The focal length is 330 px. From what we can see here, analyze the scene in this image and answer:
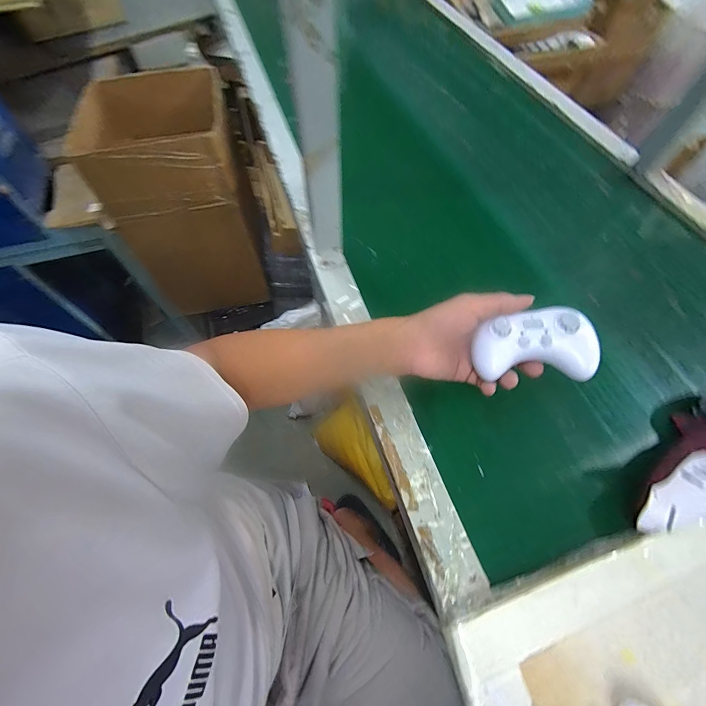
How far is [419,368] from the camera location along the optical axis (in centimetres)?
36.4

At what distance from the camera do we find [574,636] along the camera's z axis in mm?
302

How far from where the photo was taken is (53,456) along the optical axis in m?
0.139

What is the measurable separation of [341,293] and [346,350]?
0.159m

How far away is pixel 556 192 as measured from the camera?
0.607m

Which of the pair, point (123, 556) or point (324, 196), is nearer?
point (123, 556)

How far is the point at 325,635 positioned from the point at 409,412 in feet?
1.017

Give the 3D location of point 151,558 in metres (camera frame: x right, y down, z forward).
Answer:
(-0.104, 0.106, 0.172)

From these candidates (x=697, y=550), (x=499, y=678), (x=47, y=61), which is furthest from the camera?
(x=47, y=61)

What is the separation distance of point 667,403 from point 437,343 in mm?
333

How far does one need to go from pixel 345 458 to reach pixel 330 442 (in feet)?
0.247

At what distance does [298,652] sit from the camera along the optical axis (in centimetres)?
39.8

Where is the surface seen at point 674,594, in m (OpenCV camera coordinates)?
(0.311, 0.233, 0.322)

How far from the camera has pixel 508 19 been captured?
3.279 ft

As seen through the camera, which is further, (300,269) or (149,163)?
(300,269)

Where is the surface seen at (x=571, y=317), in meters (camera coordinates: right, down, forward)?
(0.208, -0.034, 0.318)

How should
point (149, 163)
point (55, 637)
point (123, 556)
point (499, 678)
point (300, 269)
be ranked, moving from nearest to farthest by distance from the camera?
1. point (55, 637)
2. point (123, 556)
3. point (499, 678)
4. point (149, 163)
5. point (300, 269)

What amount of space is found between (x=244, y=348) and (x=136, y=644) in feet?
0.836

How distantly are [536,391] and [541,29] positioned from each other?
1.228 metres

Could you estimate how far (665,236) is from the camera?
572 mm

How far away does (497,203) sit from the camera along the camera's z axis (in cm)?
58.4

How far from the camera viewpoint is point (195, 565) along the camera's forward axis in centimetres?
19.3

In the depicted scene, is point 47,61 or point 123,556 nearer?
point 123,556
